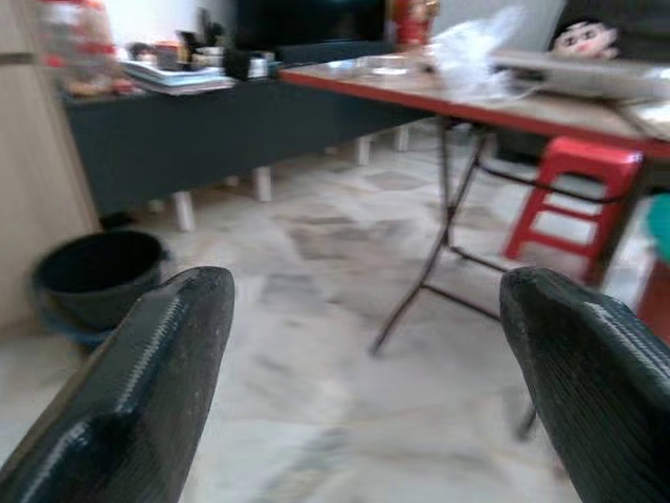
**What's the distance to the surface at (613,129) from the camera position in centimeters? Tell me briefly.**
The estimated depth of the surface at (613,129) from the camera is 53.8 centimeters.

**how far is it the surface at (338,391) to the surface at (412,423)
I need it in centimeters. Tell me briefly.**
As the crow flies, the surface at (338,391) to the surface at (412,423) is 18.9 centimeters.

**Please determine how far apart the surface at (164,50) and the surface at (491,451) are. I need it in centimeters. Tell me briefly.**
The surface at (164,50) and the surface at (491,451) are 141.1 centimeters apart.

